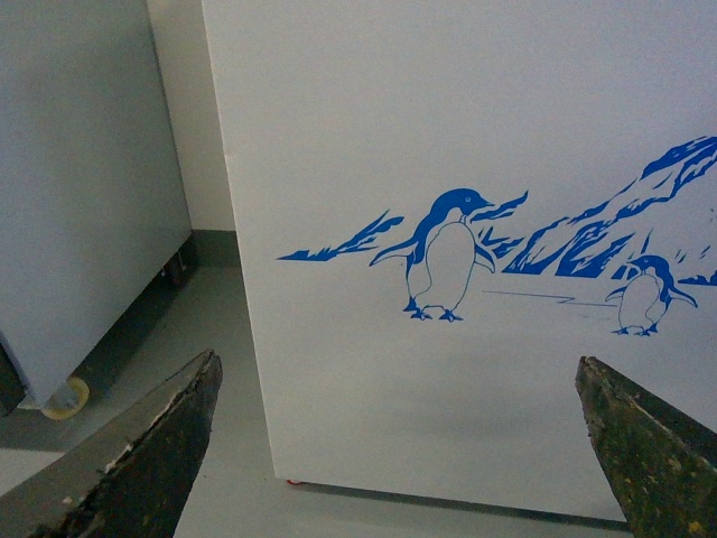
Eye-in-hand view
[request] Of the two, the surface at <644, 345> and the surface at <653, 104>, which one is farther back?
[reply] The surface at <644, 345>.
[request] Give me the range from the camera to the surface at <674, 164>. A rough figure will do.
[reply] Approximately 31cm.
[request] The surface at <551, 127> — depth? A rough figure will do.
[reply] Approximately 31cm.
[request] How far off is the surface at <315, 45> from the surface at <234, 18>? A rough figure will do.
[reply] Approximately 6cm.
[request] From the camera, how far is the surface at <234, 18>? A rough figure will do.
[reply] Approximately 32cm.
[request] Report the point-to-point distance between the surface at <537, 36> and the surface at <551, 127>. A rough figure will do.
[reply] Approximately 6cm.
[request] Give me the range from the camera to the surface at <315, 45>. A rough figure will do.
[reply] Approximately 32cm.
